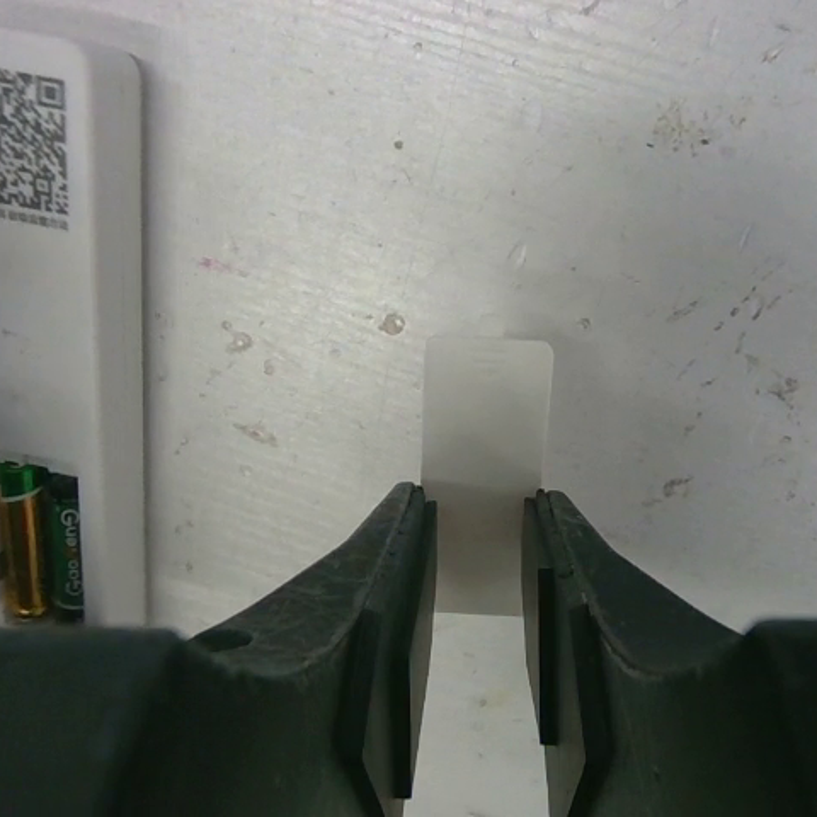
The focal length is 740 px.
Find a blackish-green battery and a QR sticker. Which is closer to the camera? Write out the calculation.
Blackish-green battery: pixel (65, 514), depth ~ 17.0 cm
QR sticker: pixel (4, 106), depth ~ 14.0 cm
Compare the depths: 14.0 < 17.0
Closer to the camera: QR sticker
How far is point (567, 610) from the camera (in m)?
0.086
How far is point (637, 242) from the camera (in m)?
0.159
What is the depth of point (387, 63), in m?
0.151
